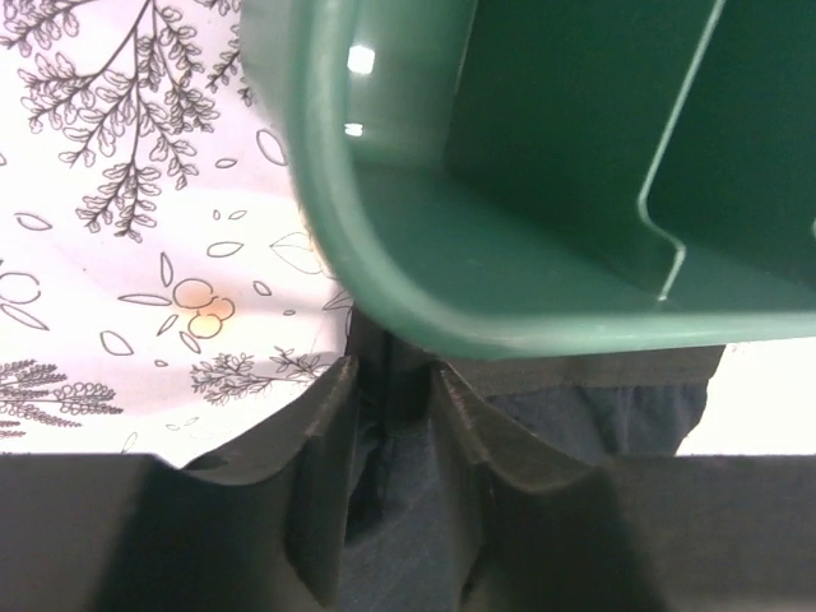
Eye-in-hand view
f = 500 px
**Question:** How far are the tips of the gripper jaws from the fabric at (174, 306)?
**Answer:** Approx. 6.3 cm.

**Question:** How far are the tips of the gripper jaws from the green tray at (533, 177)?
**Answer:** Approx. 7.1 cm.

